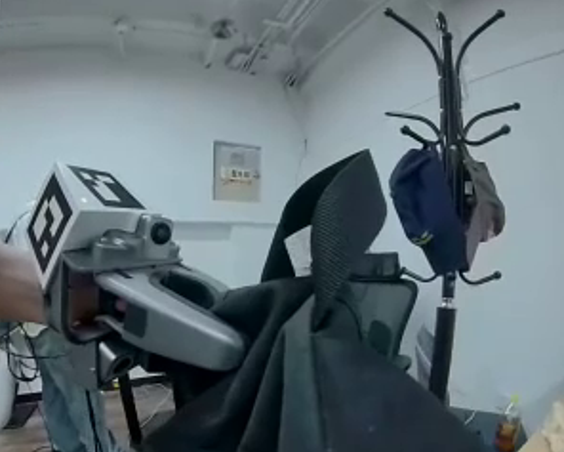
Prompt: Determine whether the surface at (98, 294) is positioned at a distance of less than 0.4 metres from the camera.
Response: Yep

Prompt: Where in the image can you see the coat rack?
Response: (448, 197)

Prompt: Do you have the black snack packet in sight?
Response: Nope

